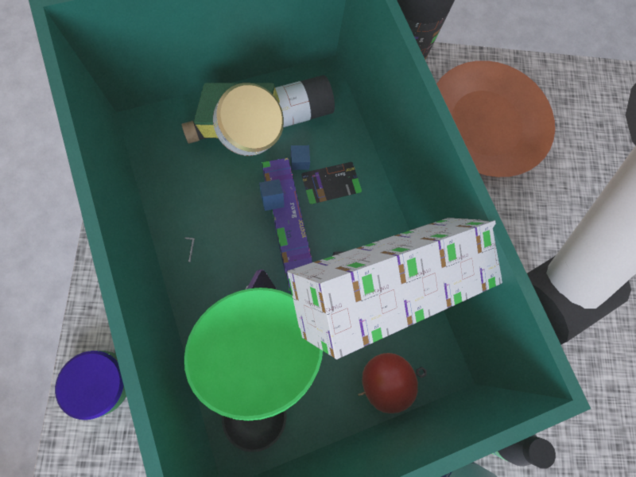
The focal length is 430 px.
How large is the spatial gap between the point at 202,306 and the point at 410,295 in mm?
334

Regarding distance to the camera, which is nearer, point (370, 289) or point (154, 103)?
point (370, 289)

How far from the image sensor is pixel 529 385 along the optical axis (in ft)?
1.563

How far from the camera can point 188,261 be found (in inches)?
24.81

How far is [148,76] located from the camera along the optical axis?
63.0 cm

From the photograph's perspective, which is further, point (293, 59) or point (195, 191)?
point (293, 59)

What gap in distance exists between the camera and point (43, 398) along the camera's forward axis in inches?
51.08

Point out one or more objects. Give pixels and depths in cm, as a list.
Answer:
- cube (300,157): 65.6 cm
- can (90,385): 54.8 cm
- card (331,183): 67.9 cm

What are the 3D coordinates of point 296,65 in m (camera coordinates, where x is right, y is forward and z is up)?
(-0.037, 0.729, 0.293)

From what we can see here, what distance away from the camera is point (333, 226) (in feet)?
2.172

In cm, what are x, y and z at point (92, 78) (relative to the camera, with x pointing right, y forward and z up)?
(-31.2, 59.5, 22.2)

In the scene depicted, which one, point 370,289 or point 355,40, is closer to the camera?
point 370,289

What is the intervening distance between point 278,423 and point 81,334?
0.299 meters

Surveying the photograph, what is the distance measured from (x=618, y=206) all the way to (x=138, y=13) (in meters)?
0.551

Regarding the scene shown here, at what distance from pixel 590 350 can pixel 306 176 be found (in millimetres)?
507

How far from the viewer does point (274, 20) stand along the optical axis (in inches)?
24.11

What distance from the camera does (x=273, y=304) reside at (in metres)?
0.495

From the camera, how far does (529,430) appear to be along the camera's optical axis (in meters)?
0.400
